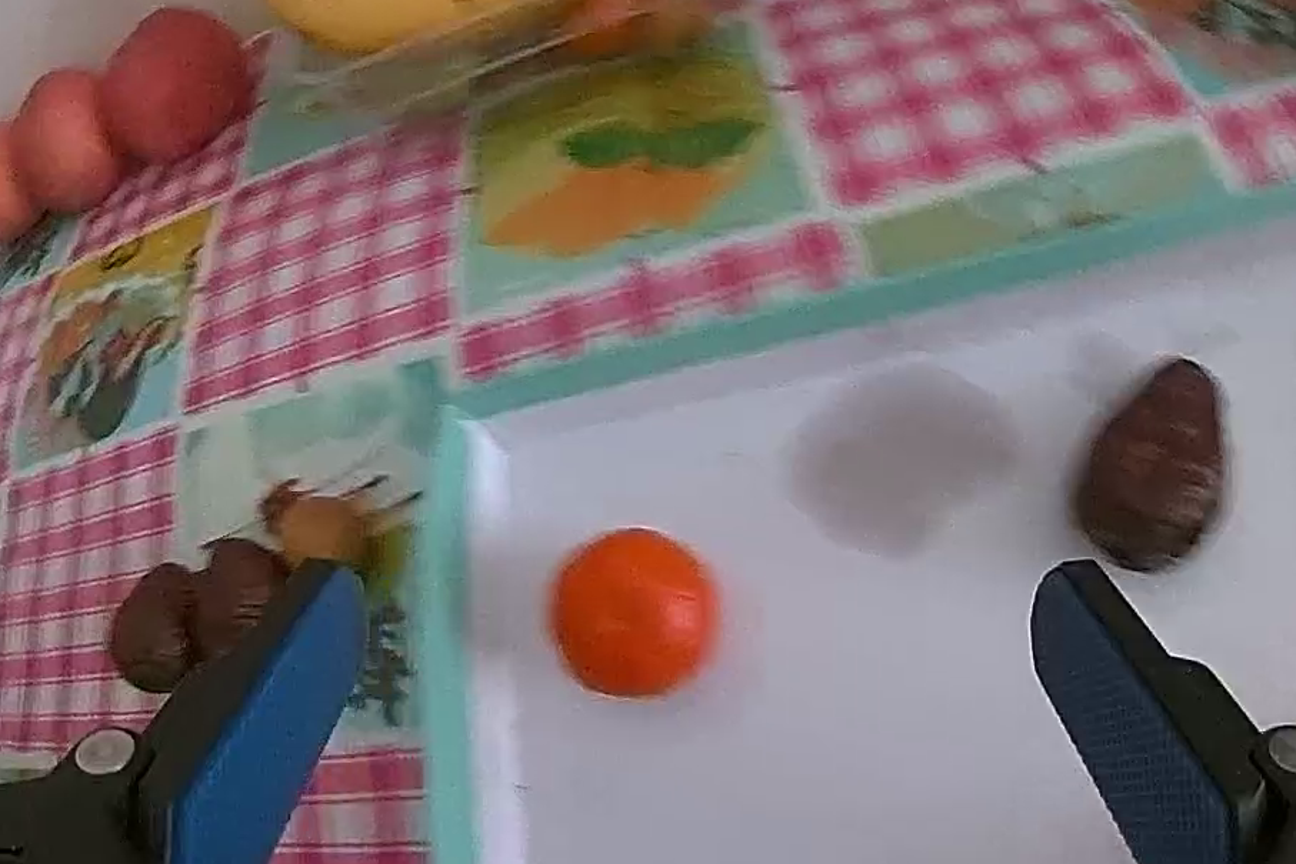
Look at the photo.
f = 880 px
A bar sliding in from the left side of the image would reach which one last, the dark wrinkled fruit @ 1145,496 or the small orange @ 637,606?
a. the dark wrinkled fruit
b. the small orange
Answer:
a. the dark wrinkled fruit
From the camera, which is not to the left of the other, the small orange @ 637,606 or the dark wrinkled fruit @ 1145,496?
a. the small orange
b. the dark wrinkled fruit
Answer:
b. the dark wrinkled fruit
